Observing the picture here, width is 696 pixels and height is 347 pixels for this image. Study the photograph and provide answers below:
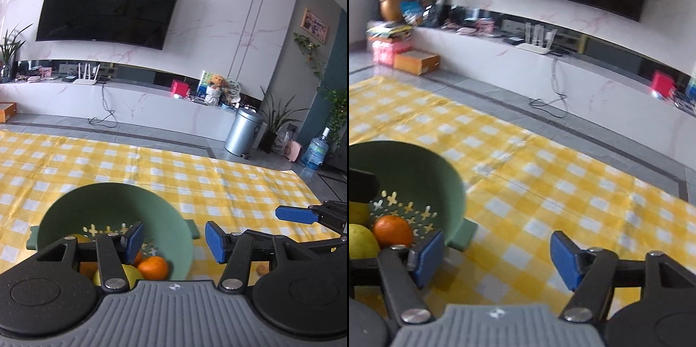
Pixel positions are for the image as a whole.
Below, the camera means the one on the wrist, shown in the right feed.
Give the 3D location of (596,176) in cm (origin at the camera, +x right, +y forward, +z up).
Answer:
(13.6, 49.7, -0.6)

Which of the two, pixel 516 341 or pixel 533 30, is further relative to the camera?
pixel 533 30

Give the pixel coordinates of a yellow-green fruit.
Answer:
(352, 241)

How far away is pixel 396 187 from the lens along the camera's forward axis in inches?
13.54

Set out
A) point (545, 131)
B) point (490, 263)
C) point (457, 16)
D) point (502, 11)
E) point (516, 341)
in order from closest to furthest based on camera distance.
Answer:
point (516, 341) < point (490, 263) < point (545, 131) < point (502, 11) < point (457, 16)

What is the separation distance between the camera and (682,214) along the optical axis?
46.3 centimetres

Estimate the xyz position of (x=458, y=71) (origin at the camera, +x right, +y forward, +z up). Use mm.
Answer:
(-458, 1897, 753)

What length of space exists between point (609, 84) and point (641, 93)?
20.1cm

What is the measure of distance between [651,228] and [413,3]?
236.8 cm

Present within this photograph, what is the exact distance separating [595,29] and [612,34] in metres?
0.115

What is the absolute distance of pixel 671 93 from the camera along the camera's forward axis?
150.4 cm

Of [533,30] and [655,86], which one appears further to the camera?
[533,30]

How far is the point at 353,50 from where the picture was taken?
219.8cm

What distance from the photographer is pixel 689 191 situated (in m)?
1.331

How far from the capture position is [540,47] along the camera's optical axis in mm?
1705

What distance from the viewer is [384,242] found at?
0.258m

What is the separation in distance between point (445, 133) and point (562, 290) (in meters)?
0.353

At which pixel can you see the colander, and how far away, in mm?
[428,176], 330 mm

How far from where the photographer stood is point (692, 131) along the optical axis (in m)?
1.423
